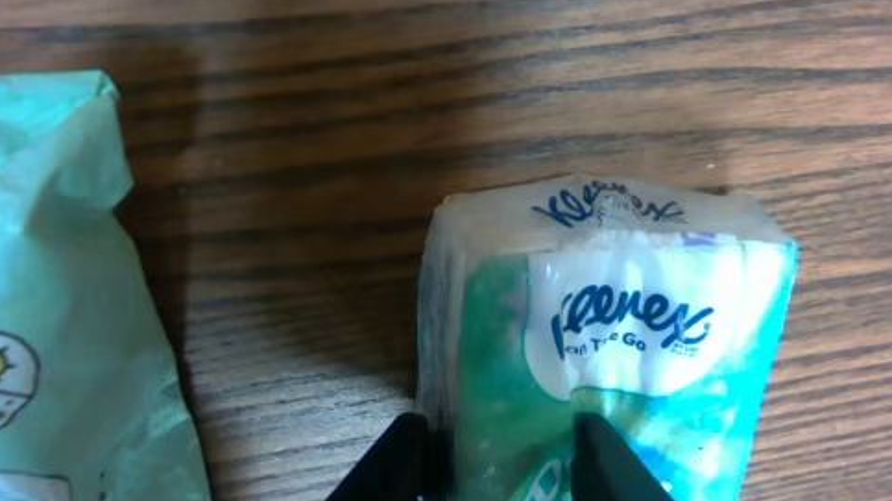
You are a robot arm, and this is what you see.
Query: In order to align with the pale green packet located at (56,472), should the arm translate left or right?
Result: left
